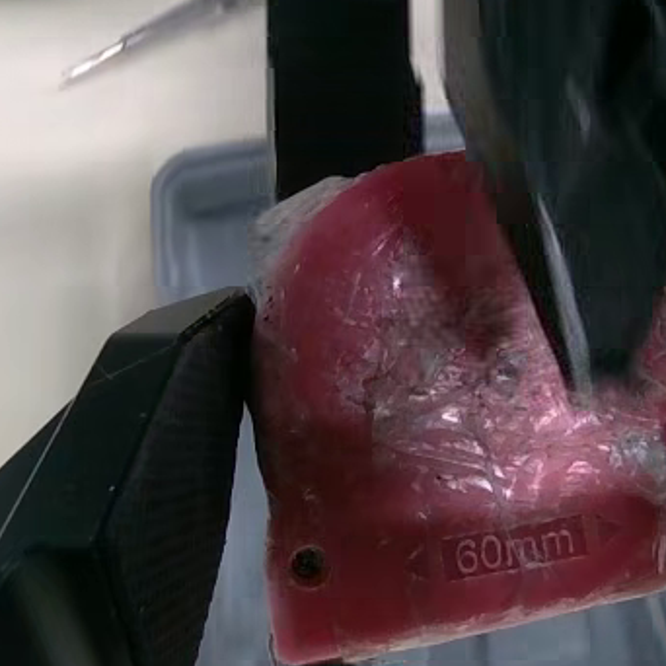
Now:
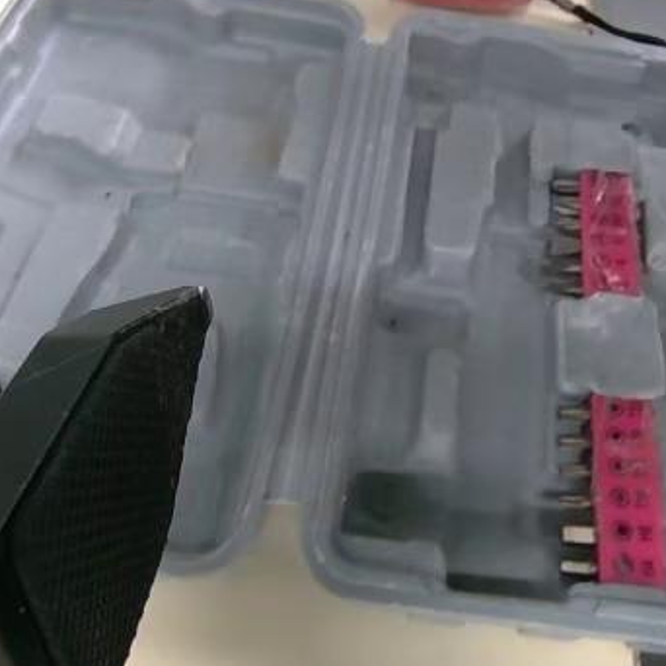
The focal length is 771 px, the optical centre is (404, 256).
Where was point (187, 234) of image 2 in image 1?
hidden
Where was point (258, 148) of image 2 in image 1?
hidden
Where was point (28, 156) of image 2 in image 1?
hidden
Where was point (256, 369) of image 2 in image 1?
hidden
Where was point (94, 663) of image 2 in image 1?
on the gripper
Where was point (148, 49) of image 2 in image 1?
hidden
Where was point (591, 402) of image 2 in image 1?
out of view
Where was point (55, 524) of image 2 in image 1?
on the gripper
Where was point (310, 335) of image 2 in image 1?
hidden
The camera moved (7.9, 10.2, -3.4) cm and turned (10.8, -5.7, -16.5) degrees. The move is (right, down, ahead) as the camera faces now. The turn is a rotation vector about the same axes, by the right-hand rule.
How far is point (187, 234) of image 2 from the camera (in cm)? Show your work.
Same point in image 1: hidden, so can't triangulate
Depth ≈ 22.6 cm
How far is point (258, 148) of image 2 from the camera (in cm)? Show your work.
Same point in image 1: hidden, so can't triangulate
Depth ≈ 24.6 cm
